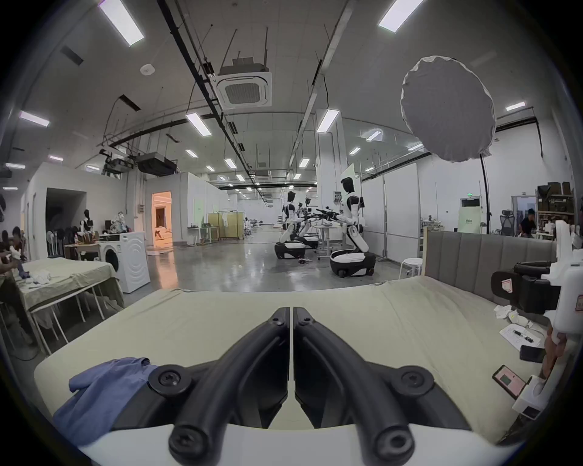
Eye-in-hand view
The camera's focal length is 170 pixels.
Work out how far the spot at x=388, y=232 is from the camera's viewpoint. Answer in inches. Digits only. 122.0
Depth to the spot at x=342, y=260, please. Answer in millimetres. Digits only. 2483
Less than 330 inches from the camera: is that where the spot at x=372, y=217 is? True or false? true
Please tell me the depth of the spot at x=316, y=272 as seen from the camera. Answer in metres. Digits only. 2.903
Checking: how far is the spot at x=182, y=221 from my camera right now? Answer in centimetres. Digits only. 597.6
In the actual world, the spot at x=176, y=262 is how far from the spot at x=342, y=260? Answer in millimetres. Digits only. 3868
